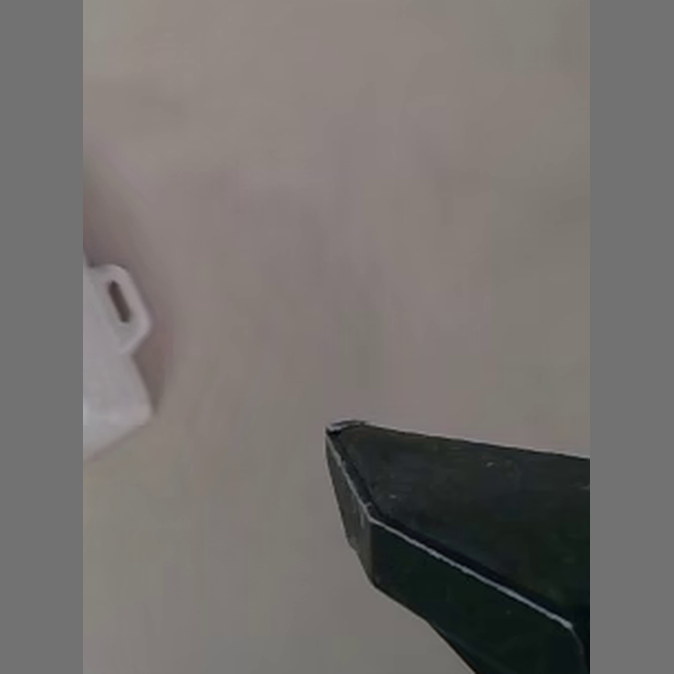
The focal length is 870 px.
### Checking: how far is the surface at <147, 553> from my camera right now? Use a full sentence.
Seen from the camera, the surface at <147, 553> lies at a depth of 0.212 metres.

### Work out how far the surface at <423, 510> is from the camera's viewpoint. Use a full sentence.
Along the camera's viewing axis, the surface at <423, 510> is 0.078 metres out.

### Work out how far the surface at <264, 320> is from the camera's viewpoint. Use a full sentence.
The distance from the camera to the surface at <264, 320> is 0.212 metres.

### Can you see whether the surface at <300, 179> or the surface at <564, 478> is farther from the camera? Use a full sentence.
Between the surface at <300, 179> and the surface at <564, 478>, the more distant from the lens is the surface at <300, 179>.

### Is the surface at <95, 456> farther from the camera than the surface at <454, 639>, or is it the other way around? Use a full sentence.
Seen from the camera, of the surface at <95, 456> and the surface at <454, 639> the further one is the surface at <95, 456>.

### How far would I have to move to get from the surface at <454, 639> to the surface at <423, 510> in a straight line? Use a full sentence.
The real-world distance between the surface at <454, 639> and the surface at <423, 510> is approximately 0.011 metres.

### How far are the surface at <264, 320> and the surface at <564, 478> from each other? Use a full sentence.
Measured point to point, the surface at <264, 320> and the surface at <564, 478> are 0.133 metres apart.

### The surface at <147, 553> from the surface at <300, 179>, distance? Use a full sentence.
The segment joining the surface at <147, 553> and the surface at <300, 179> has a length of 0.097 metres.

